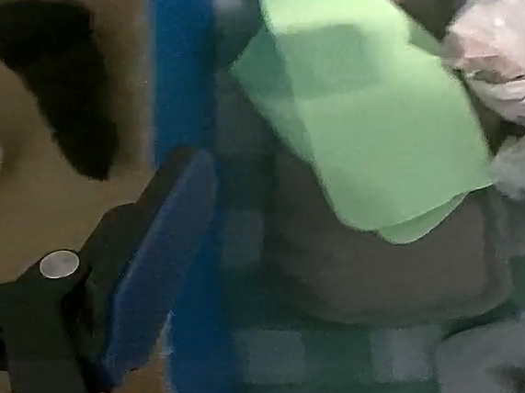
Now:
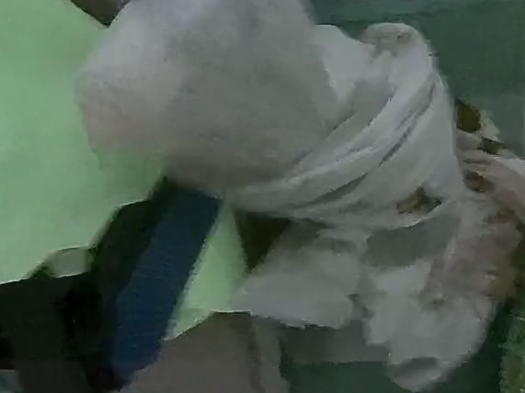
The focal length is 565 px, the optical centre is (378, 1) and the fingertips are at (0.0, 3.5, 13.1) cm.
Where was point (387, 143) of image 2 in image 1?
out of view
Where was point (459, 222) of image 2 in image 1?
out of view
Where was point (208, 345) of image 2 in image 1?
[463, 221]
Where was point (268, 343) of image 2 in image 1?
[498, 216]
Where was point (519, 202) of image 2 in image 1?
out of view
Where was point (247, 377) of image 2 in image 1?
[484, 245]
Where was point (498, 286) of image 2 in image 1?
out of view
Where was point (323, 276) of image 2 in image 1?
out of view
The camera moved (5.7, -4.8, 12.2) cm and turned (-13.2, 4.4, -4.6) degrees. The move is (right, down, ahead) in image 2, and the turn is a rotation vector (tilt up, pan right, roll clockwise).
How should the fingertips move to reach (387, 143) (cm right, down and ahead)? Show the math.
Same point in image 1: out of view, so can't triangulate
Depth ≈ 10.0 cm
Right of the camera = (x - centre x) * depth / focal length = (387 - 378) * 10.0 / 565 = 0.2 cm
Down from the camera = (y - centre y) * depth / focal length = (143 - 1) * 10.0 / 565 = 2.5 cm
From the fingertips = (right, down, depth) - fingertips = (0.2, 2.5, 10.0) - (0.0, 3.5, 13.1) = (0.2, -1.0, -3.1) cm
Is that point where the fingertips would close? maybe
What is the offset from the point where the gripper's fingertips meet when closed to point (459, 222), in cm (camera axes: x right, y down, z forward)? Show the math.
Same point in image 1: out of view, so can't triangulate
Depth ≈ 12.9 cm
Right of the camera ≈ 2.0 cm
Down from the camera ≈ 5.4 cm
From the fingertips = (right, down, depth) - fingertips = (2.0, 5.4, 12.9) - (0.0, 3.5, 13.1) = (2.0, 1.9, -0.2) cm
Is that point where the fingertips would close? maybe
